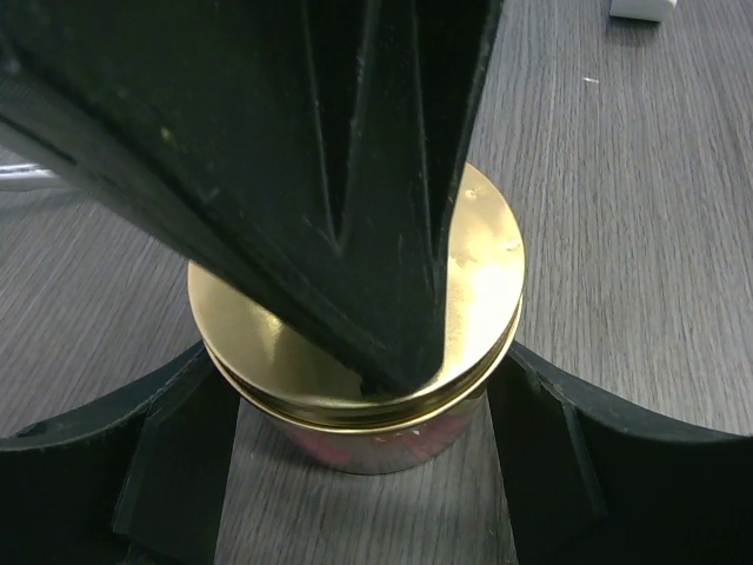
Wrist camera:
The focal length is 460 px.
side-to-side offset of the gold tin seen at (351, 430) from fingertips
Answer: Left 0.1 inches.
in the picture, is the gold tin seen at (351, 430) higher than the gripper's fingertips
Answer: No.
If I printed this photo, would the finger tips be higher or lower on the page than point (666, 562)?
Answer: Higher.
